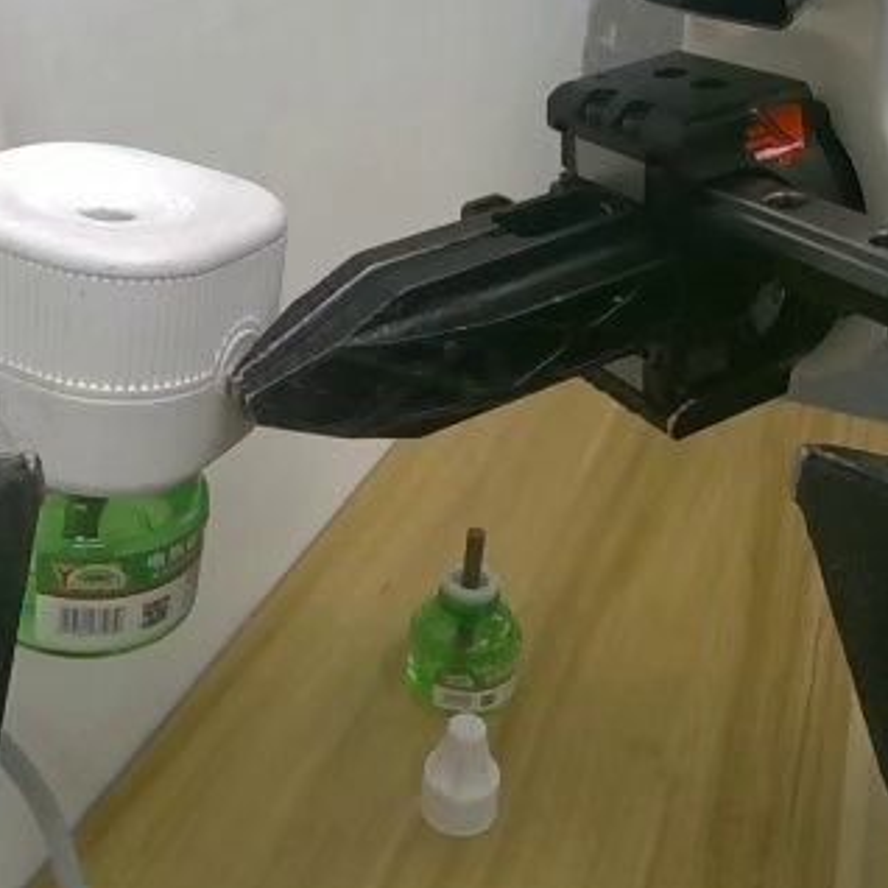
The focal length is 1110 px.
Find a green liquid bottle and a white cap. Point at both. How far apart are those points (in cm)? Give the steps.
Green liquid bottle: pixel (110, 562), depth: about 18.0 cm
White cap: pixel (462, 772), depth: about 36.9 cm
Gap across the image: about 12.9 cm
Depth gap = 36.9 - 18.0 = 18.9 cm
Straight-line distance = sqrt(gap across the image^2 + depth gap^2) = sqrt(12.9^2 + 18.9^2) = 22.9 cm
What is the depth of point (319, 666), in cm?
44.3
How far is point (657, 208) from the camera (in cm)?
18.0
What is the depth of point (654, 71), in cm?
19.9
